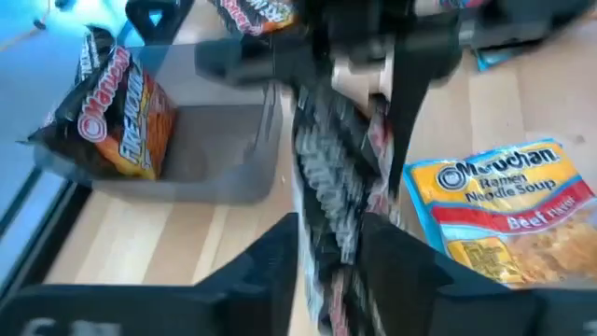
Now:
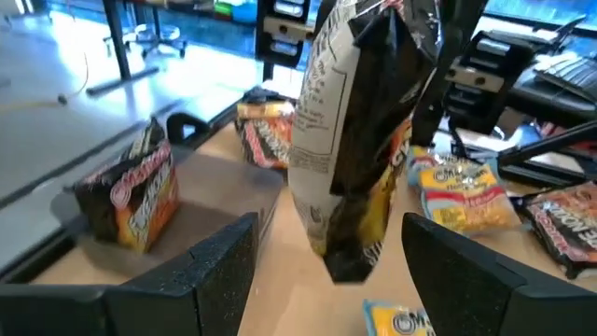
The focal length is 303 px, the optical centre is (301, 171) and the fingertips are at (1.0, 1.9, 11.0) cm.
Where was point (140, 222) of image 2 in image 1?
[134, 148]
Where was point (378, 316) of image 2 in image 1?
[420, 176]
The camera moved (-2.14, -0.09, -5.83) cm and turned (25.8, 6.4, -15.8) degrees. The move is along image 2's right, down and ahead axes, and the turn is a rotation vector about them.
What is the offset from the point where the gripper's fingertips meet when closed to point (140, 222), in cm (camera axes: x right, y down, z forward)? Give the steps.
Same point in image 1: (134, 148)
Lens distortion: small
Corrected for the turn = (134, 148) rotated by (-25.8, -6.4, 15.8) degrees = (74, 235)
Disparity in x = 74 - 140 = -66 px
Pixels from centre = 74 - 301 = -227 px
Depth = (focal length · move right - pixels from centre · move ahead) / disparity = (303 · (-2.14) - (-227) · (-5.83)) / (-66) = (-648.42 - 1323.41) / (-66) = -1971.83 / (-66) = 29.9 cm
Right of the camera ≈ -16.1 cm
Down from the camera ≈ 5.1 cm
Offset = (right, down, depth) - fingertips = (-16.1, 5.1, 29.9) - (1.0, 1.9, 11.0) = (-17.1, 3.2, 18.9) cm
Between the fingers? no
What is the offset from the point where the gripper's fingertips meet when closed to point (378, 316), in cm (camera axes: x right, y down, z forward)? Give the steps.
Same point in image 1: (420, 176)
Lens distortion: small
Corrected for the turn = (420, 176) rotated by (-25.8, -6.4, 15.8) degrees = (370, 352)
Disparity in y = 352 - 316 = 36 px
Pixels from centre = 352 - 171 = 181 px
Depth = (focal length · move down - pixels from centre · move ahead) / disparity = (303 · (-0.09) - 181 · (-5.83)) / 36 = (-27.27 - (-1055.23)) / 36 = 1027.96 / 36 = 28.6 cm
Right of the camera ≈ 7.3 cm
Down from the camera ≈ 13.9 cm
Offset = (right, down, depth) - fingertips = (7.3, 13.9, 28.6) - (1.0, 1.9, 11.0) = (6.3, 12.0, 17.6) cm
Between the fingers? no
